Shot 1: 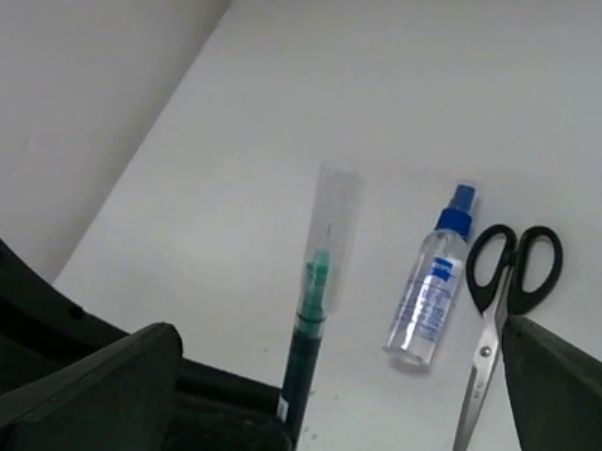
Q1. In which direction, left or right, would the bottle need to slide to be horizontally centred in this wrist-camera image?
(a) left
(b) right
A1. a

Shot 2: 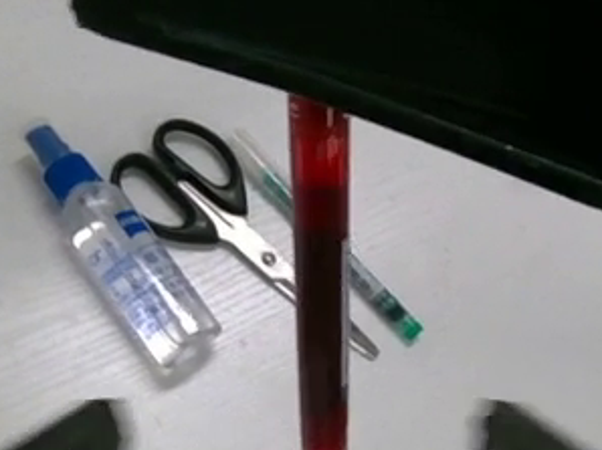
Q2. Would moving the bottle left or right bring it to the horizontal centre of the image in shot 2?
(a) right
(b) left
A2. a

